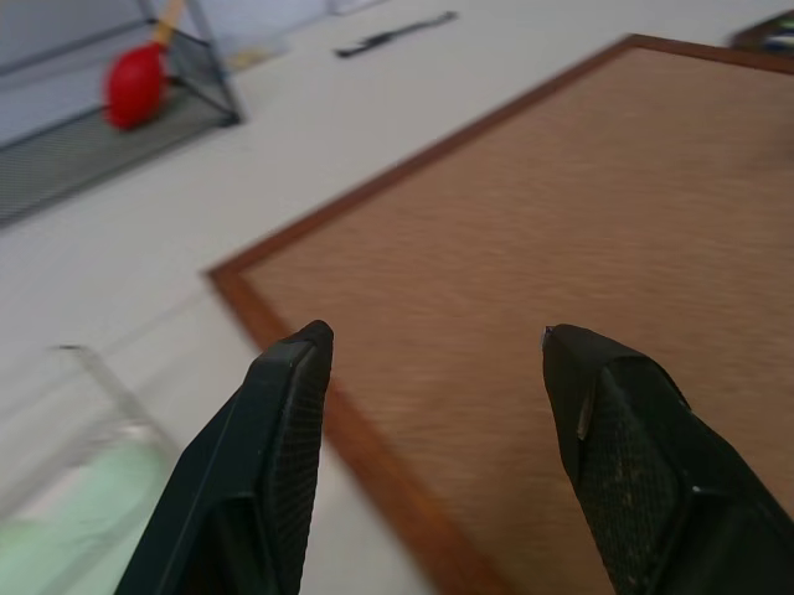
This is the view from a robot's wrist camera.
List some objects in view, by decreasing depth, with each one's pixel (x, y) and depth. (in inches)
1. black tool: [370, 42], 22.3 in
2. red rubber bulb: [135, 86], 18.4 in
3. brown cork board: [638, 196], 10.5 in
4. light green object: [84, 547], 7.4 in

